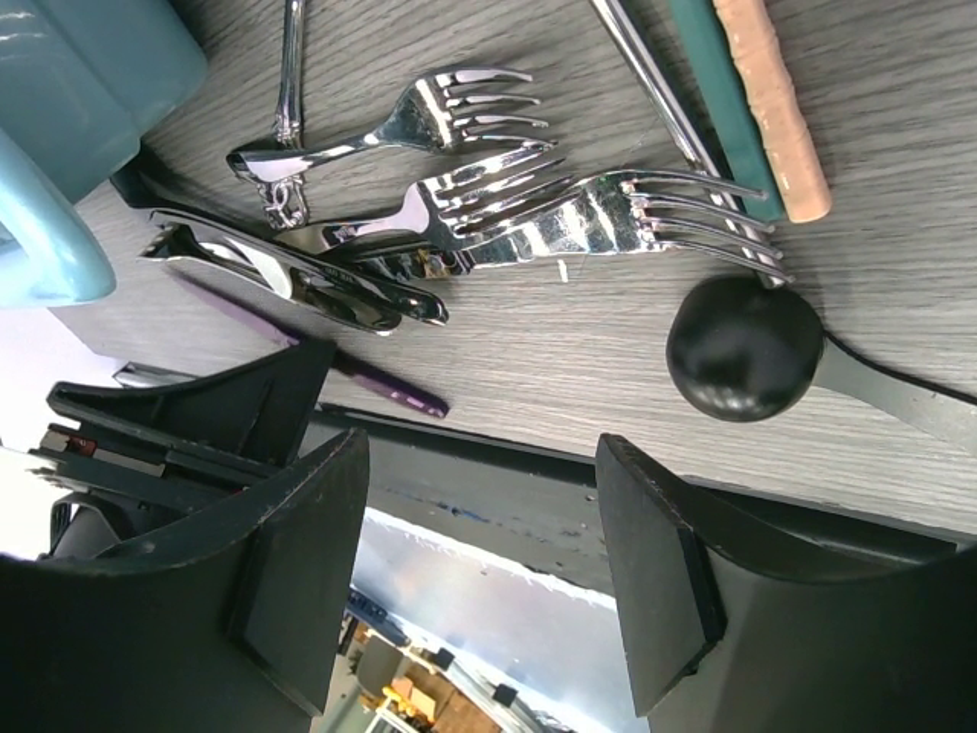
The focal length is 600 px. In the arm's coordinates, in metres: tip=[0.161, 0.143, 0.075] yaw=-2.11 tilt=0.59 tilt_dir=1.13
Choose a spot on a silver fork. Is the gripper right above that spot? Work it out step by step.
Silver fork: at (455, 209)
Going straight down, the gripper lands at: (598, 286)
Error right in the picture ≈ -0.041 m
Error up in the picture ≈ 0.021 m
Picture right, in the arm's axes = (cos(yaw), sin(yaw)) = (cos(-2.11), sin(-2.11)) = (-0.513, -0.858)
Picture up, in the arm's axes = (-sin(yaw), cos(yaw)) = (0.858, -0.513)
Move = error right × picture right + error up × picture up = -0.041 × (-0.513, -0.858) + 0.021 × (0.858, -0.513) = (0.039, 0.024) m
Goal = tip + move = (0.161, 0.143) + (0.039, 0.024) = (0.200, 0.167) m
Distance to move = √(0.039² + 0.024²) = 0.046 m
Lined up (within 0.02 m)? 0.046 ≥ 0.02, so no
